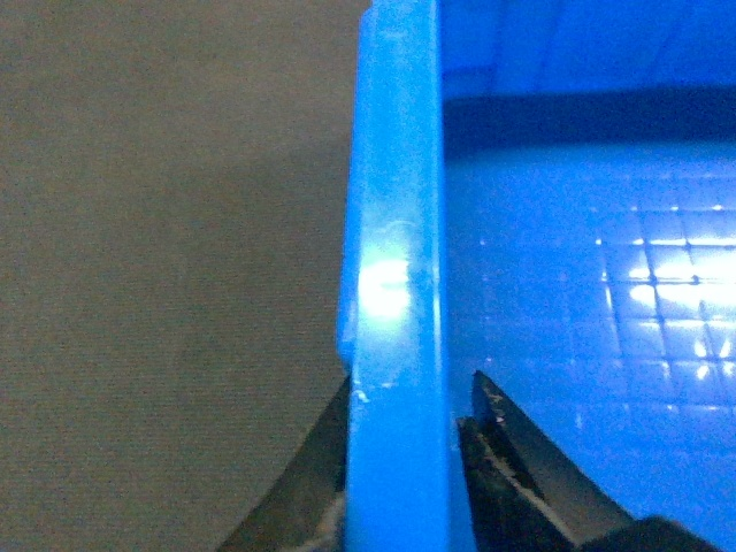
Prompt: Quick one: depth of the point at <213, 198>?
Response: Its depth is about 29.2 centimetres.

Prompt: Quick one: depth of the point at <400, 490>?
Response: Its depth is about 6.5 centimetres.

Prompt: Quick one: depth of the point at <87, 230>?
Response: Its depth is about 29.0 centimetres.

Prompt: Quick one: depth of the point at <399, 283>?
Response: Its depth is about 8.1 centimetres.

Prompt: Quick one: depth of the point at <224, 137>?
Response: Its depth is about 31.4 centimetres.

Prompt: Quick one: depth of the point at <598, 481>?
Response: Its depth is about 20.4 centimetres.

